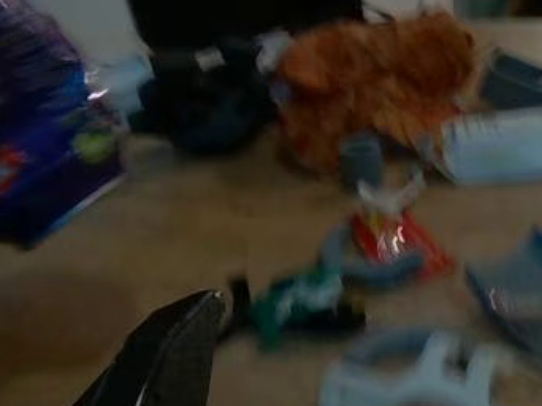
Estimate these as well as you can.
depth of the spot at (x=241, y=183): 50.4 cm
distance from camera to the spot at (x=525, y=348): 27.2 cm
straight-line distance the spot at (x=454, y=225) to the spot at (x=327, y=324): 11.1 cm
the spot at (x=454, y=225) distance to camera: 37.4 cm
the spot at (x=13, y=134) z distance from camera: 23.6 cm
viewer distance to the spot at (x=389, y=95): 43.8 cm
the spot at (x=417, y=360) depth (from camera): 28.0 cm
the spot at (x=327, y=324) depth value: 31.4 cm
